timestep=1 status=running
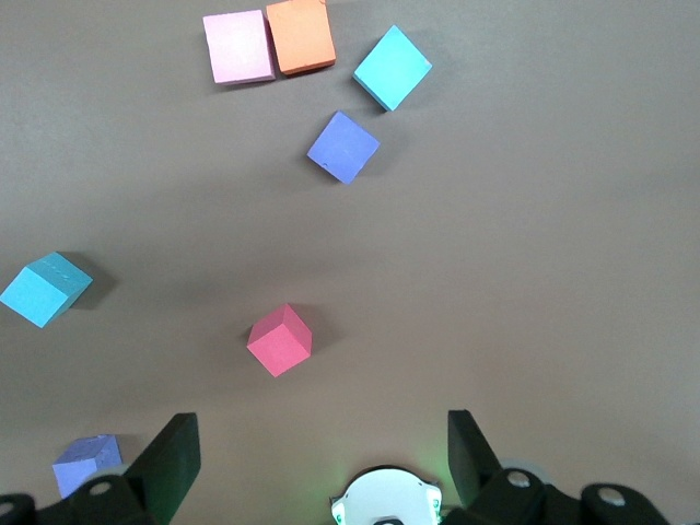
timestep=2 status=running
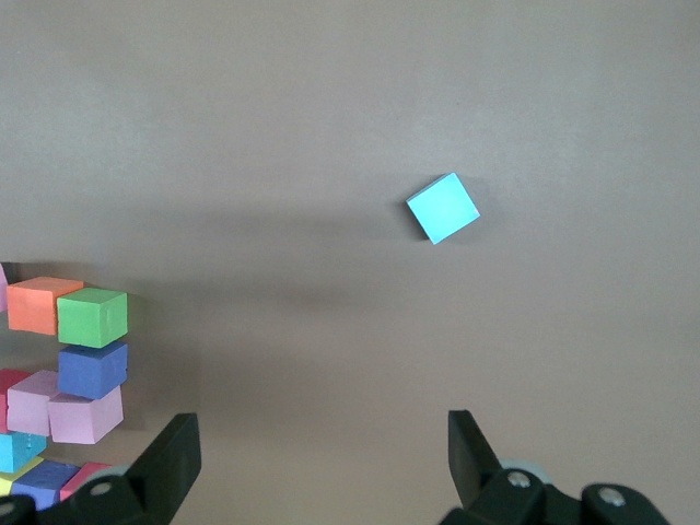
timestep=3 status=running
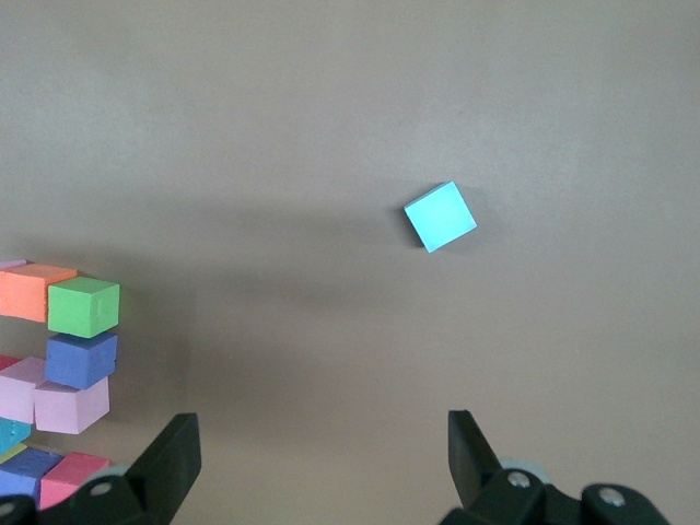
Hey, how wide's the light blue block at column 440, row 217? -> approx. 6.5 centimeters
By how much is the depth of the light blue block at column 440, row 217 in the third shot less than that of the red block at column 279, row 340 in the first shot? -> 7.1 centimeters
